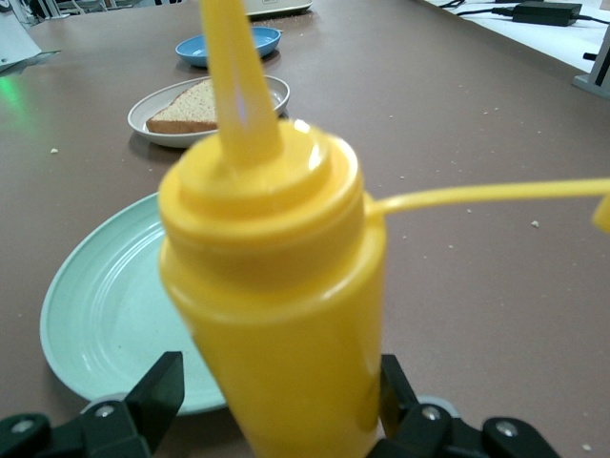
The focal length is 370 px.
remaining stroke from fingertips to the mint-green plate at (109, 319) (centimeters) = 6.4
fingertip distance (the yellow squeeze bottle at (272, 258)) (centimeters) = 12.1
side offset from the jaws to the mint-green plate (centimeters; count left as positive) = +11.1
